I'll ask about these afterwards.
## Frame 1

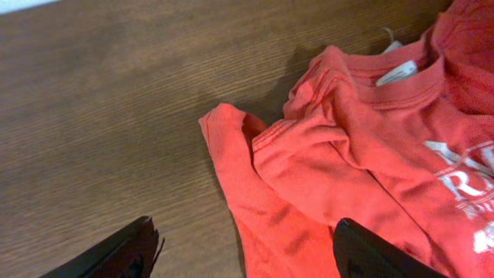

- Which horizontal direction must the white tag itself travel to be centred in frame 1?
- left
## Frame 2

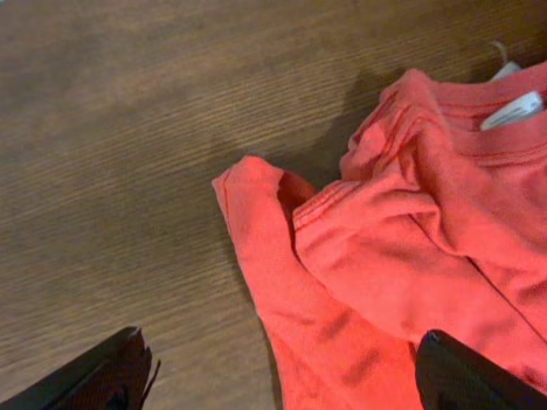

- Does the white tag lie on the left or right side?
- right
